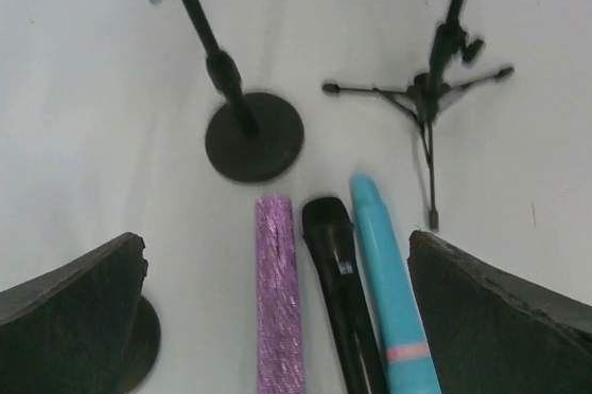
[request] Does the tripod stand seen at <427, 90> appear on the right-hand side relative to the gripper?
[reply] Yes.
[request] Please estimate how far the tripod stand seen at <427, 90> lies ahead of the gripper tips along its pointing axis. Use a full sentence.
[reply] Measured along the approach axis, the fingertips are short of the tripod stand seen at <427, 90> by 24.7 centimeters.
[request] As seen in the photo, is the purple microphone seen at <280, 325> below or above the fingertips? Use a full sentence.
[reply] The purple microphone seen at <280, 325> appears below the fingertips in the photo.
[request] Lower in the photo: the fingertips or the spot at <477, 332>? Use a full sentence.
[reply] In the photo, the spot at <477, 332> appears lower than the fingertips.
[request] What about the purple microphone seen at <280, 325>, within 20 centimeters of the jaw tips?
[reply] No.
